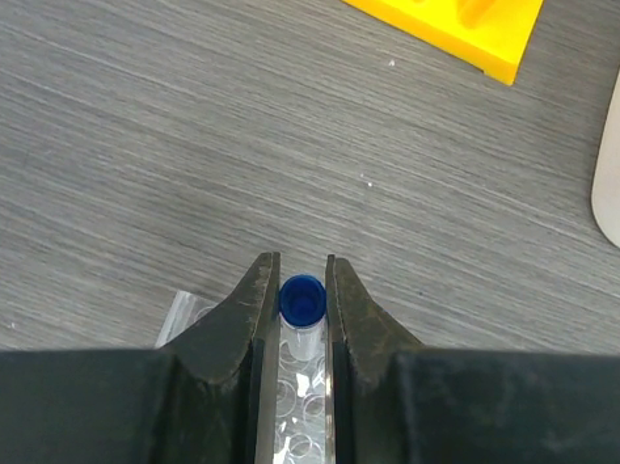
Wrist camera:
Prompt: Would you say pixel (x=397, y=148) is behind pixel (x=198, y=329), depth-wise, from the camera's view? Return JSON.
Response: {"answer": true}

Prompt: Would you say pixel (x=374, y=156) is behind pixel (x=260, y=439), depth-wise, from the camera's view? Return JSON.
Response: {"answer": true}

Prompt: Report the depth value at pixel (x=192, y=88). (in meters) Return JSON.
Response: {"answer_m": 0.268}

Prompt: distance camera pixel (x=438, y=224)
(in meters) Return JSON.
Response: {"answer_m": 0.273}

Prompt: Estimate the camera's range to pixel (x=193, y=228). (in meters) Return JSON.
Response: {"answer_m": 0.257}

Prompt: Pixel (x=198, y=329) to pixel (x=374, y=156), how far? (in meters) Return JSON.
Response: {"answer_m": 0.199}

